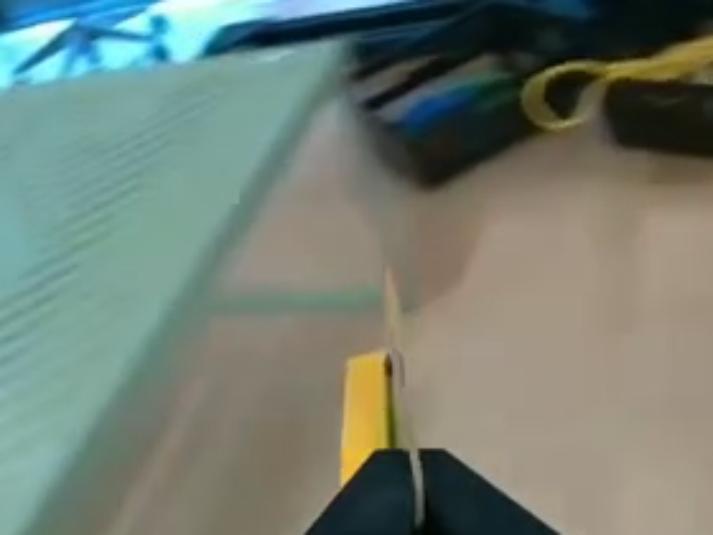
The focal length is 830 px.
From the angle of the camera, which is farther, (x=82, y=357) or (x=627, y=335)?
(x=627, y=335)

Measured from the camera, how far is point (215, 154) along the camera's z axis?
1.073 ft

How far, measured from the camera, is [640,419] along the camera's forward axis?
364mm

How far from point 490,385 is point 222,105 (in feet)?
0.594

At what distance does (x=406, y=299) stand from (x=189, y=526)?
0.574 ft

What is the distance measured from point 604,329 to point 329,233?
20.0 centimetres

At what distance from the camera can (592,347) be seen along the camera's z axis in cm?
40.4

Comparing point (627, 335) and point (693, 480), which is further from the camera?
point (627, 335)

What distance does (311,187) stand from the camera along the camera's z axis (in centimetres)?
59.3

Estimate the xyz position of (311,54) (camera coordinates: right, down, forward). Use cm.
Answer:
(-2.0, -9.3, 37.5)

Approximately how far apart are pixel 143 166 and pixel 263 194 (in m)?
0.060

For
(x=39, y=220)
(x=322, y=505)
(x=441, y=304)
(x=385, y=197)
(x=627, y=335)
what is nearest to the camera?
(x=39, y=220)

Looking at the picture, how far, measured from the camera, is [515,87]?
21.93 inches

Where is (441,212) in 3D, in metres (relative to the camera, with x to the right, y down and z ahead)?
(0.053, -0.034, 0.528)

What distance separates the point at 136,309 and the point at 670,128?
360 mm

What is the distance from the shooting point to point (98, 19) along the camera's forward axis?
11.469 ft

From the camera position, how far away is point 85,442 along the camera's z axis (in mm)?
216

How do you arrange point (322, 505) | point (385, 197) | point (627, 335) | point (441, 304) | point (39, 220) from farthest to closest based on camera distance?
point (385, 197)
point (441, 304)
point (627, 335)
point (322, 505)
point (39, 220)

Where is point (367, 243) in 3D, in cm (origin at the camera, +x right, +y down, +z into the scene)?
(0.6, -1.4, 52.4)

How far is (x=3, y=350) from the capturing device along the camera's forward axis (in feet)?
0.850

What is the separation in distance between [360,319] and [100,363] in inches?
9.42

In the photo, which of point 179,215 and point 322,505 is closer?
point 179,215

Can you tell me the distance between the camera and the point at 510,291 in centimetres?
45.2
